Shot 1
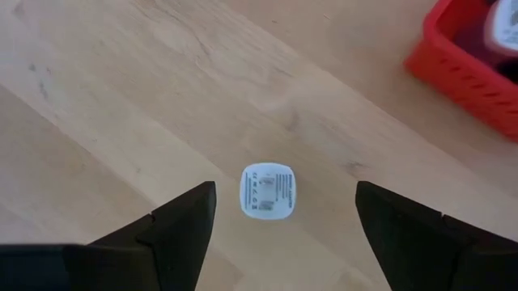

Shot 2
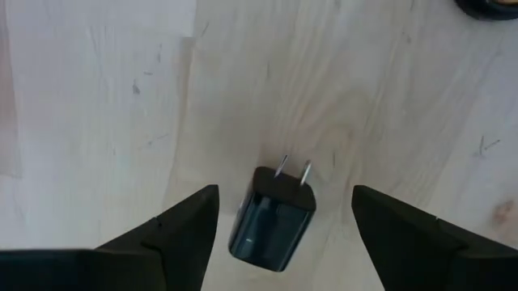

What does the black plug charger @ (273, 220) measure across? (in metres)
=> approximately 0.030 m
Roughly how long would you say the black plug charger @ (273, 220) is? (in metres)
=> approximately 0.047 m
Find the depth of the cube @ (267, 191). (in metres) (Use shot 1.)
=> approximately 0.131 m
